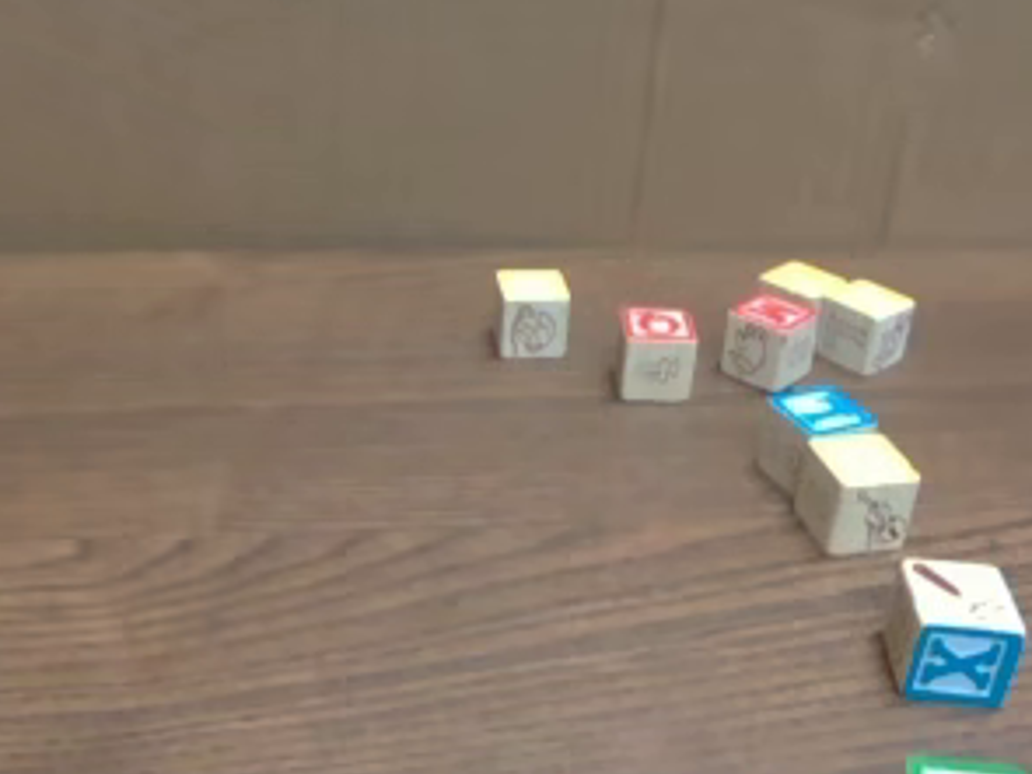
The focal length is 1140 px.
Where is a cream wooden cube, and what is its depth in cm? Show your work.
Pixel: (858, 478)
Endpoints: (795, 495), (918, 495)
Span in pixels = 918 − 795 = 123 px
Real span ≈ 4.1 cm
Distance from the camera = focal length × real span / span in pixels = 1140 × 4.1 / 123 = 38.0 cm
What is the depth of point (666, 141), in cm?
61.2
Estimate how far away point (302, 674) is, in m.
0.34
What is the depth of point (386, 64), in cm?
58.1
